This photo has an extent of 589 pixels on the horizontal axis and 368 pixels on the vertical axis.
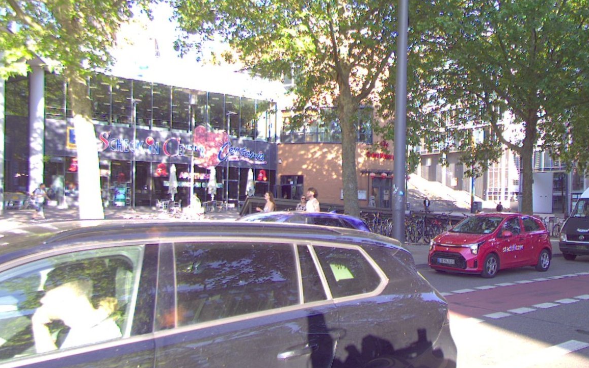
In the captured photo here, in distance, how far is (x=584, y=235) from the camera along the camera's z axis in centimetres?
1466

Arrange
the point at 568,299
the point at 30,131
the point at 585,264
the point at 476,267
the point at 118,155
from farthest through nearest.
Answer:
1. the point at 118,155
2. the point at 30,131
3. the point at 585,264
4. the point at 476,267
5. the point at 568,299

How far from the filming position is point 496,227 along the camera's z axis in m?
11.7

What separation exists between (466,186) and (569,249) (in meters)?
62.2

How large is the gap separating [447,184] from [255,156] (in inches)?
1634

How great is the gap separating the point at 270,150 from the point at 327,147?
536cm

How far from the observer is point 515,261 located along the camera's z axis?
455 inches

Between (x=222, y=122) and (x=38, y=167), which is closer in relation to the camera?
(x=38, y=167)

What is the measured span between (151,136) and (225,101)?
994 cm

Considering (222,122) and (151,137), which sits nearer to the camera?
(151,137)

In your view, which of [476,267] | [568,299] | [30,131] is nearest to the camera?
[568,299]

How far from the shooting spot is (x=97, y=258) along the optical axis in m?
2.26

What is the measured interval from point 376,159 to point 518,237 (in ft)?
111

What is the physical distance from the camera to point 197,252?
2.40 m

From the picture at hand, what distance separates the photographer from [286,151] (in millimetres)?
46699

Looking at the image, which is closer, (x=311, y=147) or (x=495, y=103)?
(x=495, y=103)

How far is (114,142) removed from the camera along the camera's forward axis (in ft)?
131

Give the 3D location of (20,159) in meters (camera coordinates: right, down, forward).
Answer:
(-18.47, -1.57, 36.95)

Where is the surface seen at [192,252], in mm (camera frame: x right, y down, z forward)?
(-464, 307, 2401)

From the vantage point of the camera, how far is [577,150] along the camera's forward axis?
3619 centimetres

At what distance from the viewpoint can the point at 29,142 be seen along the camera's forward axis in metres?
36.4

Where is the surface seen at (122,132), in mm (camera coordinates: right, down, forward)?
(-12889, -3691, 40380)

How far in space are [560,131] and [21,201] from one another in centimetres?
3579
